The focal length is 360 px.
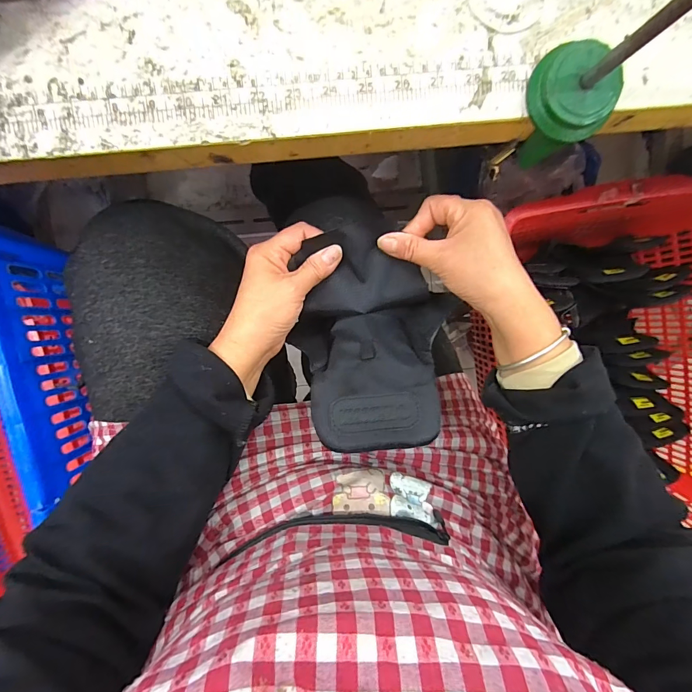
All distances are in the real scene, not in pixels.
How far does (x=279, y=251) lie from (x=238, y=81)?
0.120 metres

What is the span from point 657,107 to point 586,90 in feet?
0.246

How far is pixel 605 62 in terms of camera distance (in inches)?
8.70

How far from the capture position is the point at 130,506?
0.812 feet

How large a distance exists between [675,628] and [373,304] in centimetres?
29.3

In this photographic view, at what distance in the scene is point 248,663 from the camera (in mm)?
149

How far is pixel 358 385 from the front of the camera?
307 mm

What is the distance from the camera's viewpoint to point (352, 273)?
1.107 feet

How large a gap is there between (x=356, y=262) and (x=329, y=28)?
0.545 feet

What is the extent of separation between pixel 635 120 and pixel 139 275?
0.429 metres

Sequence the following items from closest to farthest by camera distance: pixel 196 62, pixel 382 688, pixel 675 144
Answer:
pixel 382 688 < pixel 196 62 < pixel 675 144

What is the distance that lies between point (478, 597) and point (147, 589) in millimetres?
217

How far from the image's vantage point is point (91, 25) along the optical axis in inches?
9.52

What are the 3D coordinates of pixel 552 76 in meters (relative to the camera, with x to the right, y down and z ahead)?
(0.138, -0.180, 0.240)

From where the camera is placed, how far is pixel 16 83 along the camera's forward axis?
0.247 metres

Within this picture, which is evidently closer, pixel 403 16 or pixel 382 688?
pixel 382 688

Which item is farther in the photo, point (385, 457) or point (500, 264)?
point (385, 457)

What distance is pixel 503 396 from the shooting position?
29.9cm

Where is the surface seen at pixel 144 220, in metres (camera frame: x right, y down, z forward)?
(-0.189, -0.118, 0.338)

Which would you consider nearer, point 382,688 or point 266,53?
point 382,688

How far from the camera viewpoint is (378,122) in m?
0.256

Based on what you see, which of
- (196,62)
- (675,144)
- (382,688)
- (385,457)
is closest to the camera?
(382,688)

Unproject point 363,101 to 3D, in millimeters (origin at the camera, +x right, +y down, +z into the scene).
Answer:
(13, -173, 255)
